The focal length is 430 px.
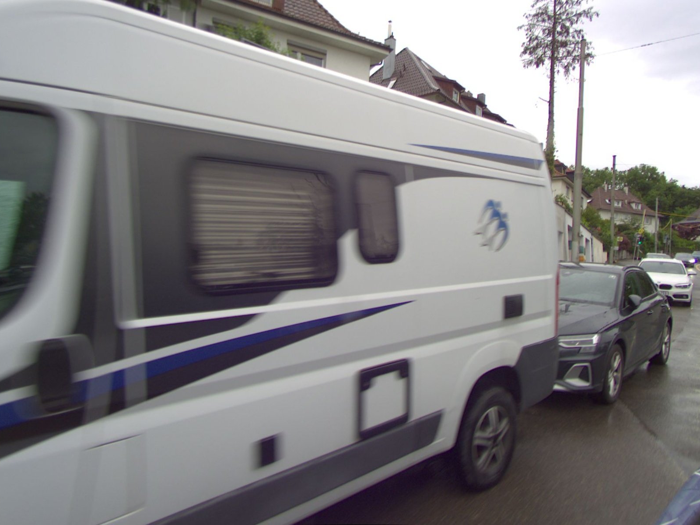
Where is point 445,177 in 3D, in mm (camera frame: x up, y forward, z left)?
(491, 2595, -574)

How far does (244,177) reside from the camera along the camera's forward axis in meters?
1.83

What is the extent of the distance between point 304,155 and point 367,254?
0.58 meters

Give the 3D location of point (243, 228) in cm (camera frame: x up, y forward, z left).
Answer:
(14, 189, 46)

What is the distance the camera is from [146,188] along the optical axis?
4.99ft

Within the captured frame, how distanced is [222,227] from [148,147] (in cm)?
39

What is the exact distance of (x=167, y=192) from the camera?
1.57 m

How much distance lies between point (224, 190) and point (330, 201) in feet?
1.61

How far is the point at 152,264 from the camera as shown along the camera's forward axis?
5.00ft

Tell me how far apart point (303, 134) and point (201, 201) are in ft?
1.64

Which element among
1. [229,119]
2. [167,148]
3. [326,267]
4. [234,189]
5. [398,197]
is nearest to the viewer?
[167,148]

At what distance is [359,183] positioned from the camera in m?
2.34

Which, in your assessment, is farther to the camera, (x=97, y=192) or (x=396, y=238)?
(x=396, y=238)

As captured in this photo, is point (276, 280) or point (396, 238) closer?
point (276, 280)

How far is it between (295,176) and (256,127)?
11.0 inches

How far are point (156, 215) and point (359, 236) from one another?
89 cm

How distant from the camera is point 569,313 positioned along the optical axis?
185 inches

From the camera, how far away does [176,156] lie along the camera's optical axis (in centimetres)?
159

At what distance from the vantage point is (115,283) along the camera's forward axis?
4.63 feet

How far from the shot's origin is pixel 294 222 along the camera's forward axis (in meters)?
2.15

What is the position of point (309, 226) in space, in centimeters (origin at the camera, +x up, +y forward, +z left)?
(16, 201, 19)

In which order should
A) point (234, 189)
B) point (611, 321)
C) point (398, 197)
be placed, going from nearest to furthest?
point (234, 189) → point (398, 197) → point (611, 321)

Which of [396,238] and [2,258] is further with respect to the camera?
[396,238]
